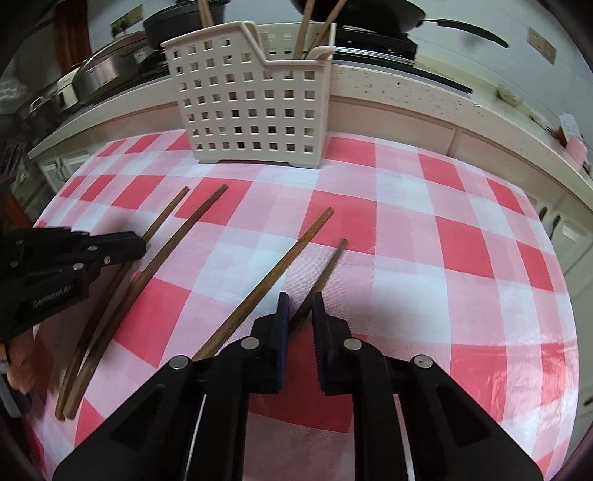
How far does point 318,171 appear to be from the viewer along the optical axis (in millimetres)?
215

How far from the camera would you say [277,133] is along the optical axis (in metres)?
0.191

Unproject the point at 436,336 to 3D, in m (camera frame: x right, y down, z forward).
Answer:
(0.085, 0.057, 0.114)

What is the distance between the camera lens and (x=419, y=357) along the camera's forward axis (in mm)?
67

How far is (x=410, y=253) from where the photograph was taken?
15.3cm

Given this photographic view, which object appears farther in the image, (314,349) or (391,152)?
(391,152)

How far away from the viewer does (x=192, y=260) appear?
0.152 m

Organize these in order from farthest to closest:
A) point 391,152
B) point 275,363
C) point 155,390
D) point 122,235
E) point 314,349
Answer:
point 391,152 → point 122,235 → point 314,349 → point 275,363 → point 155,390

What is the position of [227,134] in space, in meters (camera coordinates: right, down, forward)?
(-0.069, -0.108, 0.199)

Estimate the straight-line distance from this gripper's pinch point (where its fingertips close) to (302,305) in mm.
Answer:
3

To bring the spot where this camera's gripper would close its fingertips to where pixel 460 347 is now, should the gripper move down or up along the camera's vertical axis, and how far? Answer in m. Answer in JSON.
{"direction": "down", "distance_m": 0.029}

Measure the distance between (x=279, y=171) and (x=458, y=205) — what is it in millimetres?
186

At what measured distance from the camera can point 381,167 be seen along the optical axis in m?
0.223

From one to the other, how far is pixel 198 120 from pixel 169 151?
0.108 meters

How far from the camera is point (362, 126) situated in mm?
257

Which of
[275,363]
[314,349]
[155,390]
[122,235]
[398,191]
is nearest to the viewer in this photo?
[155,390]

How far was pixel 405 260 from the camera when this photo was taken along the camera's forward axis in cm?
15.0

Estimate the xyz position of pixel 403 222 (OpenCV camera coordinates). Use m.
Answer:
(0.087, -0.018, 0.173)

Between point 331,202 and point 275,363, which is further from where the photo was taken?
point 331,202

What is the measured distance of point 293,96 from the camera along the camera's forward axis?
16.0 cm

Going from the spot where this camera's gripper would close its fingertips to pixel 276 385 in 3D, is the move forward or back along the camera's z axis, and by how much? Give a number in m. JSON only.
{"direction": "back", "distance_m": 0.063}

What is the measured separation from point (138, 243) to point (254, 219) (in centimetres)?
9.5

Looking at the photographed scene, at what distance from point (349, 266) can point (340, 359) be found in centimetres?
8.2

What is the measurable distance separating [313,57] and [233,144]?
0.116 m

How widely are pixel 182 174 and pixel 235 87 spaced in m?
0.114

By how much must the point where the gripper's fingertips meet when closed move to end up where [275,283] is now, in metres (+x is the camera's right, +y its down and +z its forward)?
(-0.015, -0.012, 0.012)
